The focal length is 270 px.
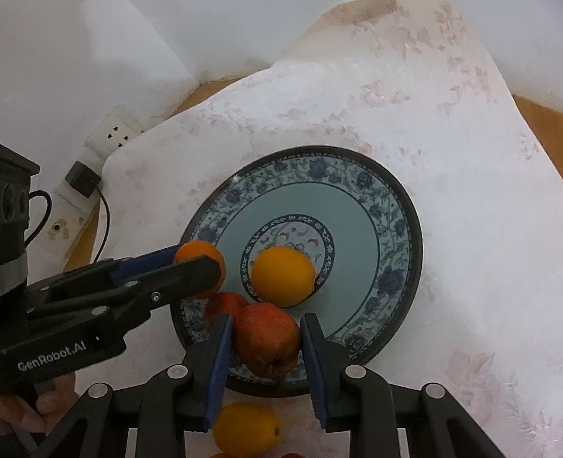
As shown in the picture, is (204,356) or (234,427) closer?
(204,356)

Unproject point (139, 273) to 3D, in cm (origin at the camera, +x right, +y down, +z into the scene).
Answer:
(-8.9, 2.6, 15.0)

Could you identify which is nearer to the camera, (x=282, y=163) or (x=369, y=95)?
(x=282, y=163)

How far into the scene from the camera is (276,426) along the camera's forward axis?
0.113 metres

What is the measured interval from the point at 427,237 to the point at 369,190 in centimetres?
4.9

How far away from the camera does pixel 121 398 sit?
5.4 cm

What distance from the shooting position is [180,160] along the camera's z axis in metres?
0.308

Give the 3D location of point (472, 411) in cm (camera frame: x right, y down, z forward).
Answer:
(10.1, 8.9, 8.7)

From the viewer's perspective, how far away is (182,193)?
0.278 meters

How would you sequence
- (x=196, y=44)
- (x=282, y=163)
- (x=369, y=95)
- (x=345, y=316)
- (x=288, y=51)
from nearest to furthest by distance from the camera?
(x=345, y=316), (x=282, y=163), (x=369, y=95), (x=288, y=51), (x=196, y=44)

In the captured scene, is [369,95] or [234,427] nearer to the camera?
[234,427]

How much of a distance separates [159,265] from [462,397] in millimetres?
194

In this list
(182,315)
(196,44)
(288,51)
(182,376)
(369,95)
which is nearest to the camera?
(182,376)

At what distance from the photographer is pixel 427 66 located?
0.211 meters

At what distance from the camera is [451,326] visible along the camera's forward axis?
117 millimetres

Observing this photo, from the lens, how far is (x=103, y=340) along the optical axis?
0.240 feet

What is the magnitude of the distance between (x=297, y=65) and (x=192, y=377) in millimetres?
362

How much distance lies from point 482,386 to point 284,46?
40.5cm

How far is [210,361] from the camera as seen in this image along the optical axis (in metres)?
0.072

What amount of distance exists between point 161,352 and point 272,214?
0.141 meters

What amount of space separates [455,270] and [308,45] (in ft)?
0.970

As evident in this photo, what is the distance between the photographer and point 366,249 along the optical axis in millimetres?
156

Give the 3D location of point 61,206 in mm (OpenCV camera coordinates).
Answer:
(-369, -50, 340)
